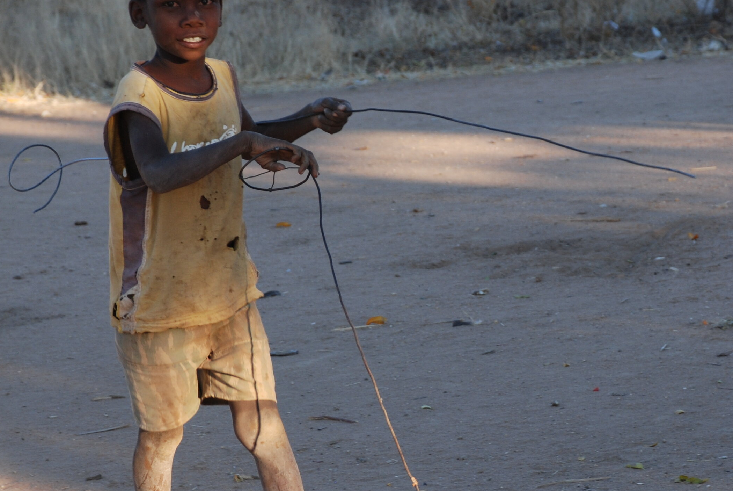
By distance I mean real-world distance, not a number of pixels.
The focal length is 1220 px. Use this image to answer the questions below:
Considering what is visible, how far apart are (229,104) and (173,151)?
23 cm

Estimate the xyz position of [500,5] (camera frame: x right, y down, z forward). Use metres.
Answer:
(1.81, -3.21, 16.42)

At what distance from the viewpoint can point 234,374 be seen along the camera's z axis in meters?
3.30

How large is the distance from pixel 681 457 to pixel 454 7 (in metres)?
13.1

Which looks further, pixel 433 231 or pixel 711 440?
pixel 433 231

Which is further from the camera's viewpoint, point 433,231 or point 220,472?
point 433,231

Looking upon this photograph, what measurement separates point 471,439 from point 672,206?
3.67 metres

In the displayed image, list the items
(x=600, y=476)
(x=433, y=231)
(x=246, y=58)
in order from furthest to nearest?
1. (x=246, y=58)
2. (x=433, y=231)
3. (x=600, y=476)

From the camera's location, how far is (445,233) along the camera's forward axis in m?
7.62

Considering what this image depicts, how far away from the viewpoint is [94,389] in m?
5.42

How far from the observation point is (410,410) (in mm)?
4766

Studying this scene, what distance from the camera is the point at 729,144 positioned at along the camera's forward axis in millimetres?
9097

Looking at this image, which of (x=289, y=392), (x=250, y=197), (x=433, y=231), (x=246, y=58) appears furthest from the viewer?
(x=246, y=58)

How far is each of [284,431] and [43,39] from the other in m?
12.5

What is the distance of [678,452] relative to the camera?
4077 millimetres

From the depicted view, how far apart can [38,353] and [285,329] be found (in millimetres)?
1167

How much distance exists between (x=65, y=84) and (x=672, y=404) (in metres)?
11.1

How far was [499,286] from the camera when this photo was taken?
643 cm

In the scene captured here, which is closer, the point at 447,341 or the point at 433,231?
the point at 447,341

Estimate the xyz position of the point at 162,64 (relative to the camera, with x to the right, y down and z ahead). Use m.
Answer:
(-0.51, -0.45, 3.17)

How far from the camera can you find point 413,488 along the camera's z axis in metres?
4.01

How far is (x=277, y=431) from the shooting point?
3.30 metres

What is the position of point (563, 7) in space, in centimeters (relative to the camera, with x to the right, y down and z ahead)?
(250, -302, 1550)
